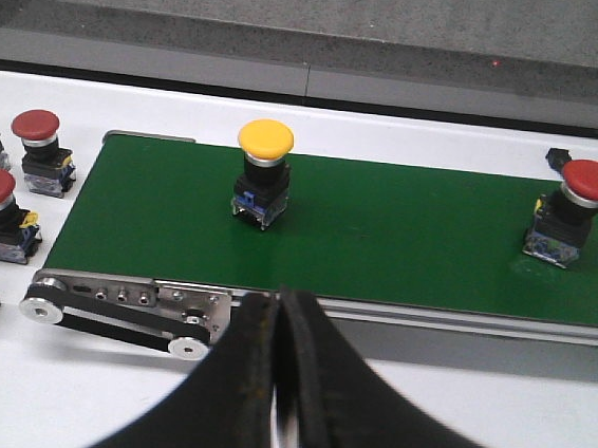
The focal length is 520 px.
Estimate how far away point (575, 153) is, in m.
0.601
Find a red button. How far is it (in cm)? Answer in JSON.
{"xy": [34, 125], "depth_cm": 43.5}
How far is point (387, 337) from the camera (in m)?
0.410
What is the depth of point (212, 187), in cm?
41.0
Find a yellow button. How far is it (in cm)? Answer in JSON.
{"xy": [266, 140], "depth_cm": 33.3}
